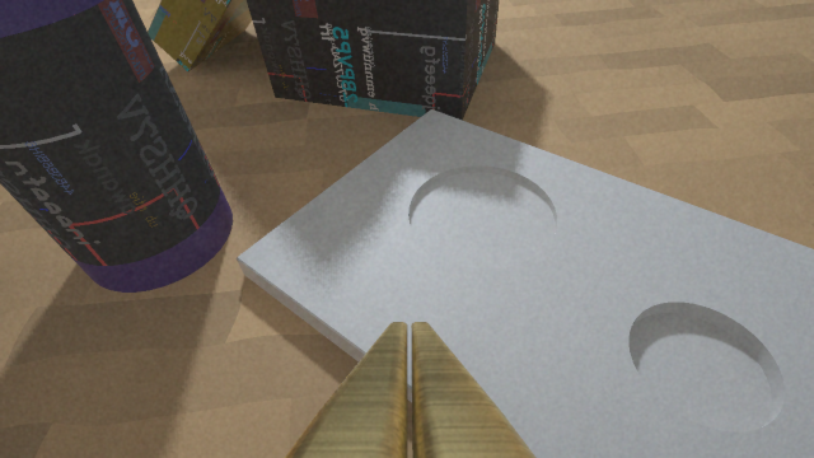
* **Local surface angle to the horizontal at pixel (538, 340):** 0 degrees
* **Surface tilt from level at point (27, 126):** 90 degrees
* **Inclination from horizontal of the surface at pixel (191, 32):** 90 degrees
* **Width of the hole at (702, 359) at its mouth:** 3.6 cm
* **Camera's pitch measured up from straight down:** 44 degrees
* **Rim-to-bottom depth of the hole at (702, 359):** 0.6 cm
